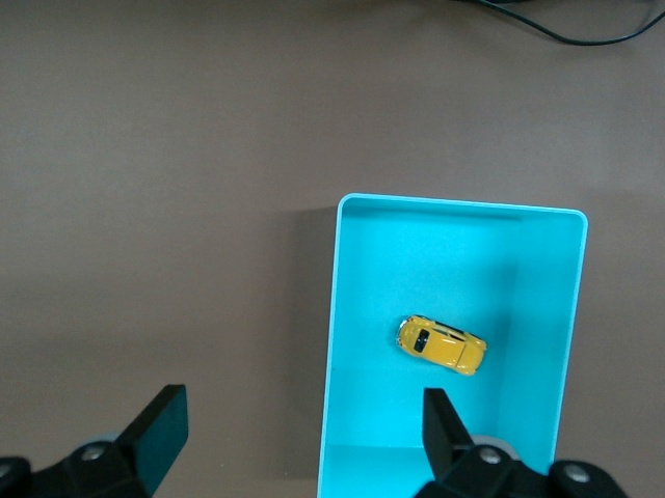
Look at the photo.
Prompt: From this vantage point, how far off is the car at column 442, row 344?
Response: Estimated at 46.5 centimetres.

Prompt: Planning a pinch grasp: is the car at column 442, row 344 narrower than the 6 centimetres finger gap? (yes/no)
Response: yes

